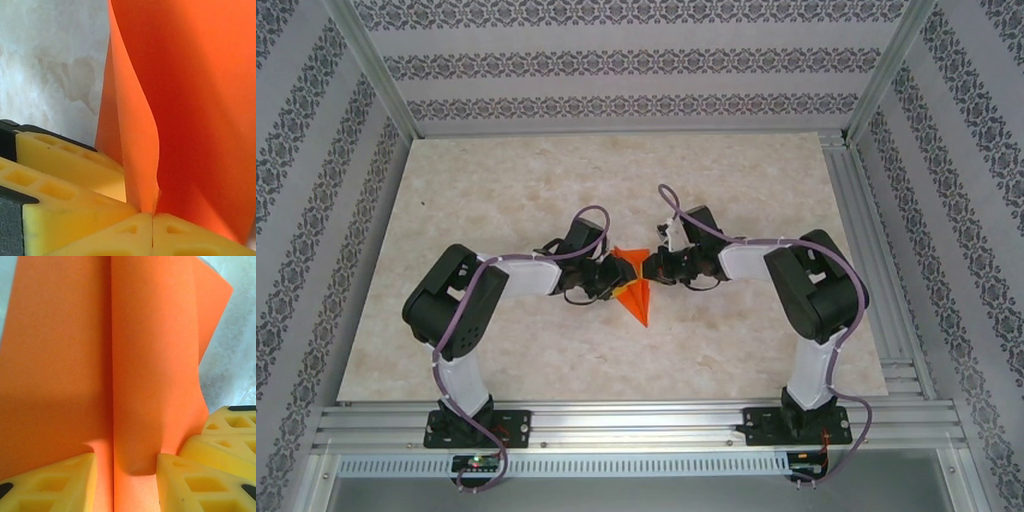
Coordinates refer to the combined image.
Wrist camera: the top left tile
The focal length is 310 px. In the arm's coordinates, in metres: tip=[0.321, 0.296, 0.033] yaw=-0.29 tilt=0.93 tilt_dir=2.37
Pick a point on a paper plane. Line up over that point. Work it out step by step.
Paper plane: pixel (231, 76)
Spot straight below the gripper: (195, 213)
Offset right in the picture ≈ 0.015 m
Offset up in the picture ≈ 0.045 m
Picture right, in the arm's axes = (cos(yaw), sin(yaw)) = (cos(-0.29), sin(-0.29)) = (0.958, -0.286)
Picture up, in the arm's axes = (-sin(yaw), cos(yaw)) = (0.286, 0.958)
Move = offset right × picture right + offset up × picture up = 0.015 × (0.958, -0.286) + 0.045 × (0.286, 0.958) = (0.027, 0.039) m
New position = tip + move = (0.321, 0.296) + (0.027, 0.039) = (0.348, 0.335) m
Length of the move = √(0.027² + 0.039²) = 0.047 m
Already lined up (within 0.02 m)? 0.047 ≥ 0.02, so no
